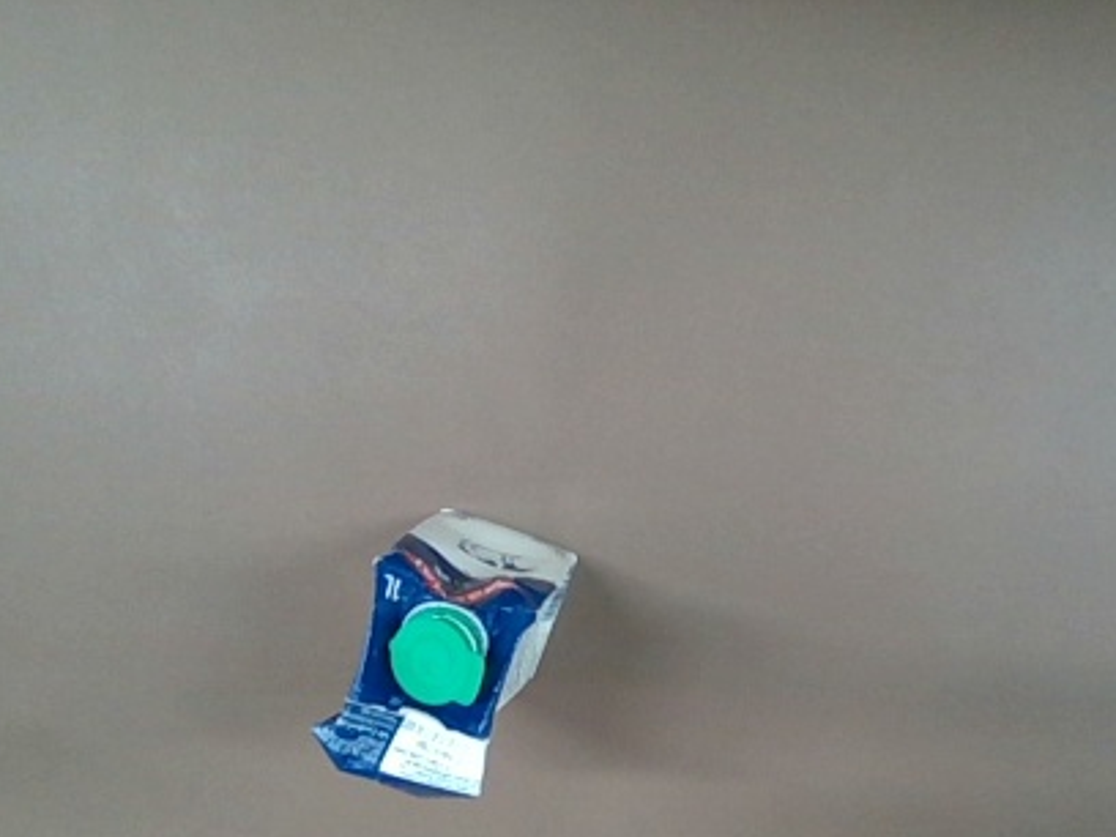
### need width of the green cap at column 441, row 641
About 3.3 centimetres across.

